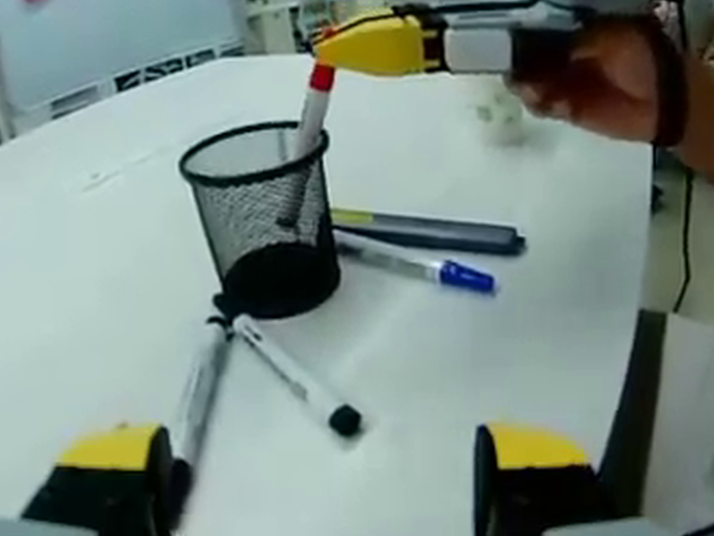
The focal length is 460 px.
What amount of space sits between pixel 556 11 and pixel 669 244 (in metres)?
1.76

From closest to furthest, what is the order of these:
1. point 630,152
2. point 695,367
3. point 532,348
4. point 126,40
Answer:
point 532,348
point 695,367
point 630,152
point 126,40

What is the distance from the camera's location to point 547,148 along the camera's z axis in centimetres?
44.6

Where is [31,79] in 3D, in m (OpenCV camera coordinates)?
(-0.927, -0.512, 0.974)

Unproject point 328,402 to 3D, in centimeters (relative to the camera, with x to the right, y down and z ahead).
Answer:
(-1.2, 6.3, 20.8)

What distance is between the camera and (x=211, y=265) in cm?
33.0

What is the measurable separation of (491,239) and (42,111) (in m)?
1.31

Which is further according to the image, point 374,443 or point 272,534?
point 374,443

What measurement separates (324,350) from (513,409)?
107 millimetres

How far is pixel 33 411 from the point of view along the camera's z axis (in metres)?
0.22

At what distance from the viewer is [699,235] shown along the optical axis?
59.66 inches

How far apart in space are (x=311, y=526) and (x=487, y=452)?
0.349ft

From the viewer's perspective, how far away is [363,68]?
0.679 ft

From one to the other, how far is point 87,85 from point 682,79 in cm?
143.0

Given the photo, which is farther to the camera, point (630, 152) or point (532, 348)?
point (630, 152)

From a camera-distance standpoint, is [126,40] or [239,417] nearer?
[239,417]

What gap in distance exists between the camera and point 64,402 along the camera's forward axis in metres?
0.22

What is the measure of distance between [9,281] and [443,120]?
52.1 cm

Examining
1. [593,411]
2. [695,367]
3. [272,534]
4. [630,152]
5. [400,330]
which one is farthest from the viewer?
[630,152]

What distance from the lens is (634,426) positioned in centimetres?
30.3

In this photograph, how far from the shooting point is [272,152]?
287mm

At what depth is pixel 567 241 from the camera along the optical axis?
310mm

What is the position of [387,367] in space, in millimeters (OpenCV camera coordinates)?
(16, 53, 239)
